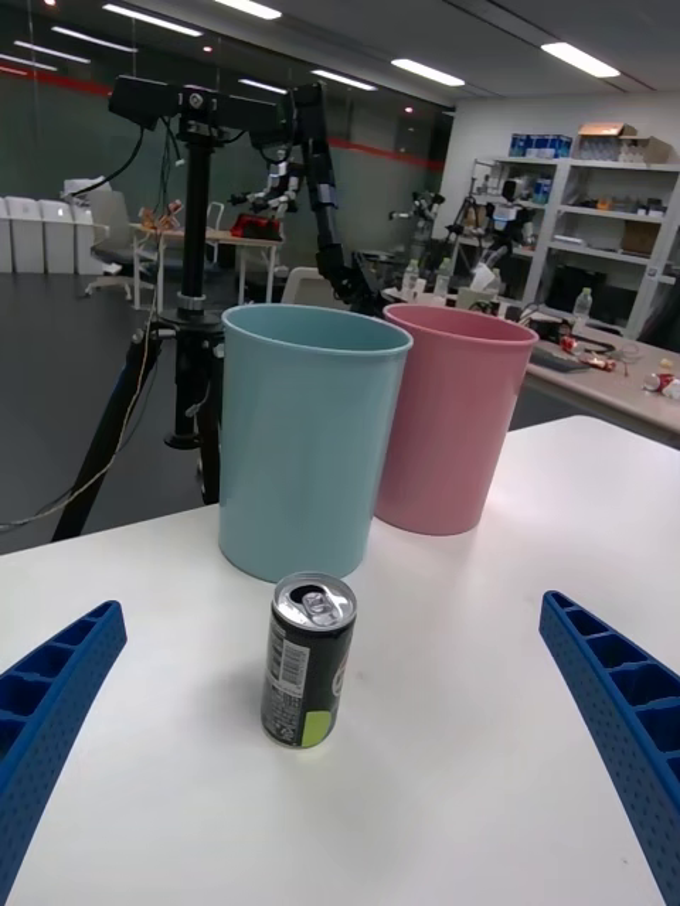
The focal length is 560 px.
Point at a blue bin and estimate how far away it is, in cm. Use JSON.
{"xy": [305, 438], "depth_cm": 43.7}
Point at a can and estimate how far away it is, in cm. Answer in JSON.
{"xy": [309, 658], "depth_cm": 32.5}
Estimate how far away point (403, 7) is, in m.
5.188
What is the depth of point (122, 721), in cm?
35.9
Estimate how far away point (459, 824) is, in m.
0.322
